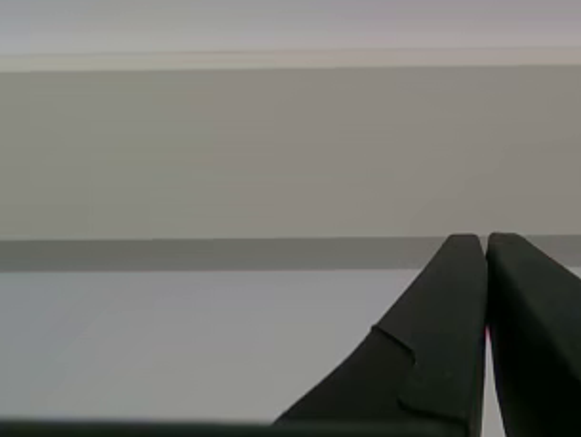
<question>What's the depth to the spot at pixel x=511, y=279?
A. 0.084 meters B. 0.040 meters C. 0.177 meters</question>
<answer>A. 0.084 meters</answer>
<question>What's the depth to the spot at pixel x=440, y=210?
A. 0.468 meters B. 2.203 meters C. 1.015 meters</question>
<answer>A. 0.468 meters</answer>
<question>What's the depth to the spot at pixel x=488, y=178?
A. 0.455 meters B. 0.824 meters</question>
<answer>A. 0.455 meters</answer>
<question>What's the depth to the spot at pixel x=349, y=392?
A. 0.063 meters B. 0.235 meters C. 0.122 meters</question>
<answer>A. 0.063 meters</answer>
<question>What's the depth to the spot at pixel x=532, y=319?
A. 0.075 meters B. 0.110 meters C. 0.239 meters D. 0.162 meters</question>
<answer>A. 0.075 meters</answer>
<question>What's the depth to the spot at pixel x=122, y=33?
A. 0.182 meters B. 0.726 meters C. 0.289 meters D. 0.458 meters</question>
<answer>D. 0.458 meters</answer>
